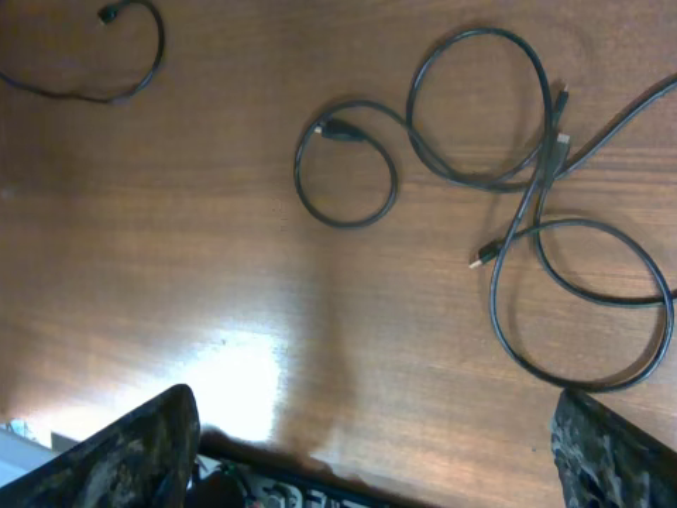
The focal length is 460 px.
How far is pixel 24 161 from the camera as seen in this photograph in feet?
2.493

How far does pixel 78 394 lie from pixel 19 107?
46.0 cm

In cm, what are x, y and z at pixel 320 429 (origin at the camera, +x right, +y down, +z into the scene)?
(-1.9, 19.7, 51.6)

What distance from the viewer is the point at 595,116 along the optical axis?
35.6cm

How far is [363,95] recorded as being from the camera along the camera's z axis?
0.459 meters

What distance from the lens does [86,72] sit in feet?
2.202

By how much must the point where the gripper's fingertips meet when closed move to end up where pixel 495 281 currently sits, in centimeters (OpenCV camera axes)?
(13.4, -1.0, 30.6)

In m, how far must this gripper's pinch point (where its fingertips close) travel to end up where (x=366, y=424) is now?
0.418

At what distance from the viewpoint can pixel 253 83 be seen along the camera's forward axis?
527 mm

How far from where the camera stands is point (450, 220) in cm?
42.4

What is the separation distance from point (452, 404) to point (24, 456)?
1.209 ft

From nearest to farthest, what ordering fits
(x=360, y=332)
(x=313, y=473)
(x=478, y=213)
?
(x=478, y=213) < (x=360, y=332) < (x=313, y=473)

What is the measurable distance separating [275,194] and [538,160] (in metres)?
0.280

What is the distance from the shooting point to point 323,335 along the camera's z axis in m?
0.504

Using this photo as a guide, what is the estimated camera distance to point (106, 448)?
69 millimetres

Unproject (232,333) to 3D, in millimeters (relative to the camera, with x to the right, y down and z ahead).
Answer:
(-128, 97, 570)

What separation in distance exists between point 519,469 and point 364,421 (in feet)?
0.526

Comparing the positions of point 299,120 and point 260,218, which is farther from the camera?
point 260,218

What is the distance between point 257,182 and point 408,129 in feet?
0.628

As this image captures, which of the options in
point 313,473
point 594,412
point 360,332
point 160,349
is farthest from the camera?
point 160,349

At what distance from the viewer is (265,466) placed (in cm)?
55.0

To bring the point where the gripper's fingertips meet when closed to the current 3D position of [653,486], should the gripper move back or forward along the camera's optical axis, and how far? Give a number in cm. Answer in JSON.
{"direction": "back", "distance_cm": 3.5}

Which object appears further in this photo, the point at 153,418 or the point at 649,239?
the point at 649,239

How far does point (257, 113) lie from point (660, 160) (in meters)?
0.401

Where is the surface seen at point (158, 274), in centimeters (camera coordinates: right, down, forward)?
(-23.7, 2.7, 62.6)

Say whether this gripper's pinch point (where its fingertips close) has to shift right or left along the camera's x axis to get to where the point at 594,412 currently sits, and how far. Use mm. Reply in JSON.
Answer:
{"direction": "right", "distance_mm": 38}

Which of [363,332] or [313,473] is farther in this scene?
[313,473]
